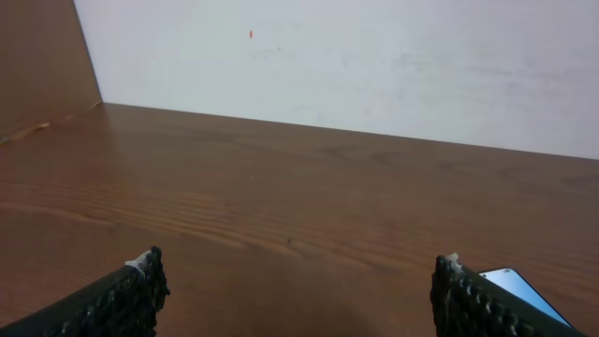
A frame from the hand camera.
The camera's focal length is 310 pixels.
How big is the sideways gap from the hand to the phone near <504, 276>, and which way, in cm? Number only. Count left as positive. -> -20.2
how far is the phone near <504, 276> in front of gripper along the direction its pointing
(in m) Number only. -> 0.152
